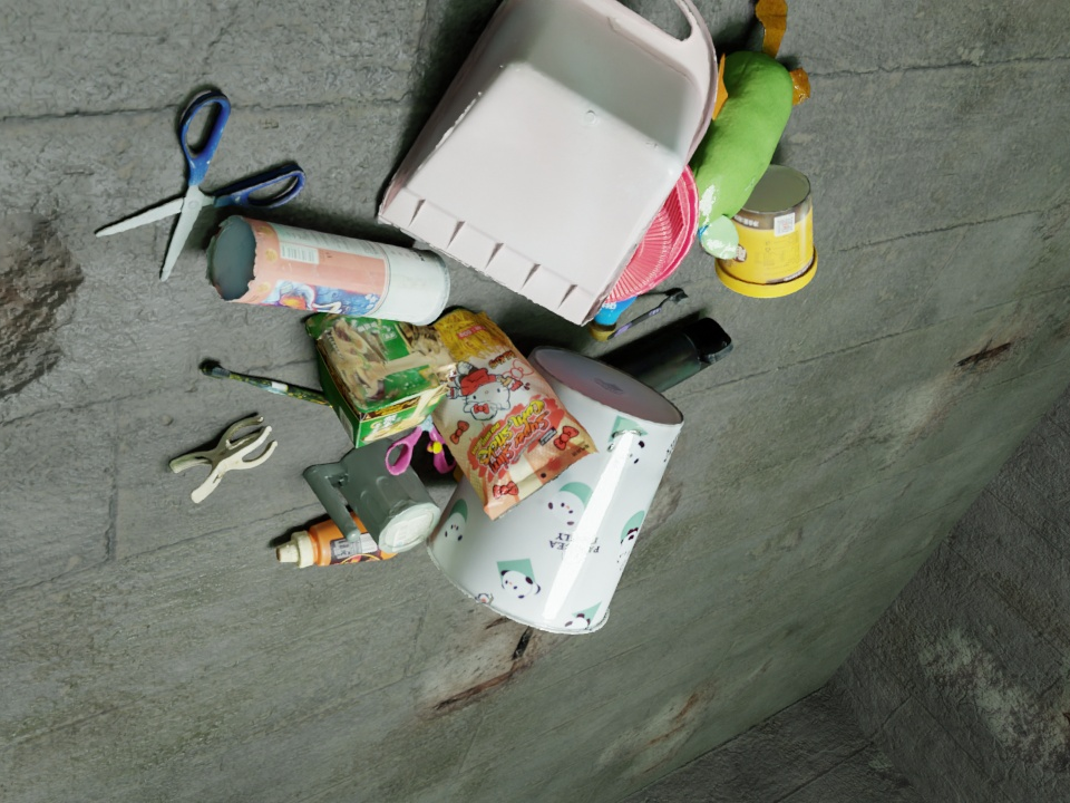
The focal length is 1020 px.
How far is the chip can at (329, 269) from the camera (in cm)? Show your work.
Opposite edges: (207, 252), (448, 298)
Real span parallel to the image plane: about 21.1 cm
Apparent span = sqrt((448 - 207)^2 + (298 - 252)^2) = 245 px
Depth = focal length * real span / apparent span = 1020 * 21.1 / 245 = 87.8 cm
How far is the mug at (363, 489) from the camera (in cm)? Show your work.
Opposite edges: (346, 453), (410, 549)
Real span parallel to the image plane: about 12.7 cm
Apparent span = sqrt((410 - 346)^2 + (549 - 453)^2) = 115 px
Depth = focal length * real span / apparent span = 1020 * 12.7 / 115 = 112.6 cm
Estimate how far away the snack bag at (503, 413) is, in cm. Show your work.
Opposite edges: (434, 322), (545, 484)
Real span parallel to the image plane: about 19.9 cm
Apparent span = sqrt((545 - 434)^2 + (484 - 322)^2) = 196 px
Depth = focal length * real span / apparent span = 1020 * 19.9 / 196 = 103.6 cm
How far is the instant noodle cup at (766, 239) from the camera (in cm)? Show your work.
Opposite edges: (772, 164), (772, 298)
Real span parallel to the image plane: about 15.5 cm
Apparent span = 298 - 164 = 134 px
Depth = focal length * real span / apparent span = 1020 * 15.5 / 134 = 118.0 cm
